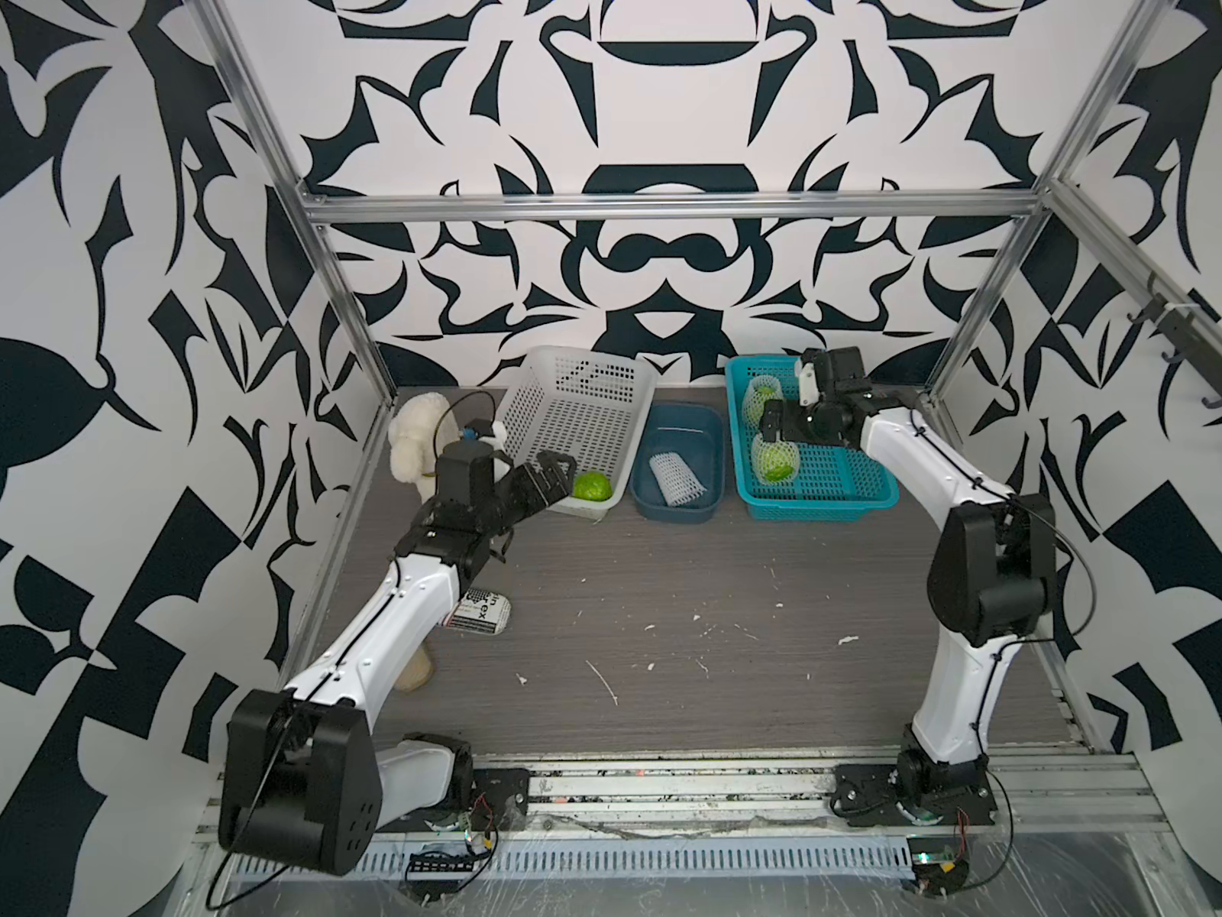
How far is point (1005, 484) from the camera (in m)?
1.054
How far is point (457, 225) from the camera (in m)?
0.987
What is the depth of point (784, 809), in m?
0.753
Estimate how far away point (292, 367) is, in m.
0.949
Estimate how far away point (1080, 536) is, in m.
0.879
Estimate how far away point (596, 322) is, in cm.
114.1
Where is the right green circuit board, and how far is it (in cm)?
(937, 866), 71.5 cm
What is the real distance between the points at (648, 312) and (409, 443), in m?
0.513
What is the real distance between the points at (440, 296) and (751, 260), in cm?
58.8
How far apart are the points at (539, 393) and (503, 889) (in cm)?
79.7
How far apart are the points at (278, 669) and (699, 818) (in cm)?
67.7
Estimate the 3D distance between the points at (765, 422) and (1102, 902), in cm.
71.0
